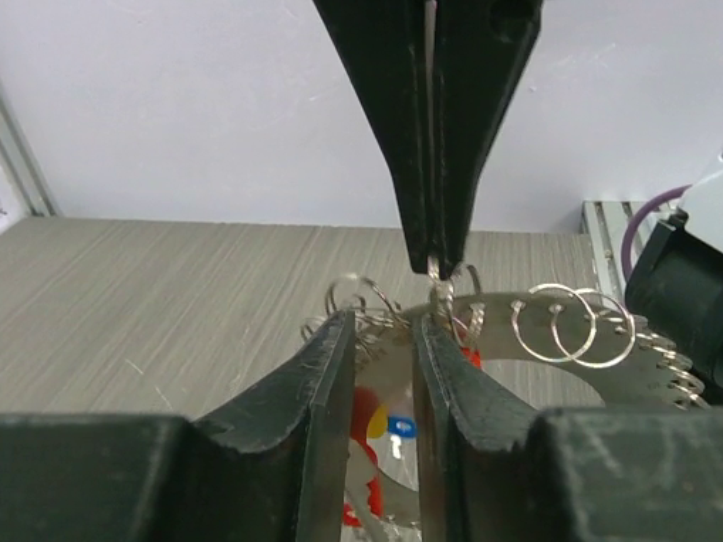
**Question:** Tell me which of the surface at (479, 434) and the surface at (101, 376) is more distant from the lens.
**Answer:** The surface at (101, 376)

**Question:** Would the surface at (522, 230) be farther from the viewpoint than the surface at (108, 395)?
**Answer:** Yes

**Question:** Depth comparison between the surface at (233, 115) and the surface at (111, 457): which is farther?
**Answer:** The surface at (233, 115)

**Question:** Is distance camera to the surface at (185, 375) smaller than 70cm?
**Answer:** Yes

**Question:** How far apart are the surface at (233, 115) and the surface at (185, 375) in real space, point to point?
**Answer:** ~32.8cm

